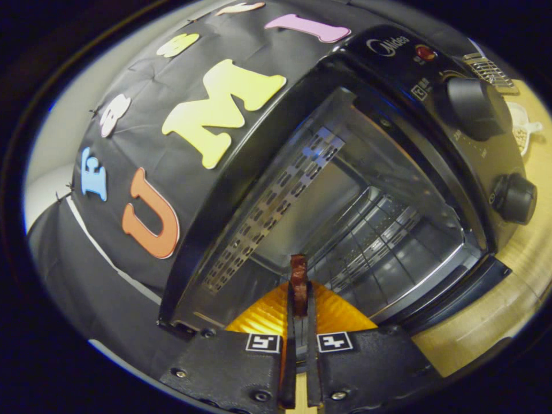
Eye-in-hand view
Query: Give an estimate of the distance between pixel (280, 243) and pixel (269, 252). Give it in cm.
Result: 3.0 cm.
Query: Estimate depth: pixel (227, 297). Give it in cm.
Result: 21.3 cm.
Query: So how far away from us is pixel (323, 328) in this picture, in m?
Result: 0.072 m.
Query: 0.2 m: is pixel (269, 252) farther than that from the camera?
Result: Yes.
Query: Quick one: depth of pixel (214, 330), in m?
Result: 0.064 m.
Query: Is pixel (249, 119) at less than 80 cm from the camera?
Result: Yes.
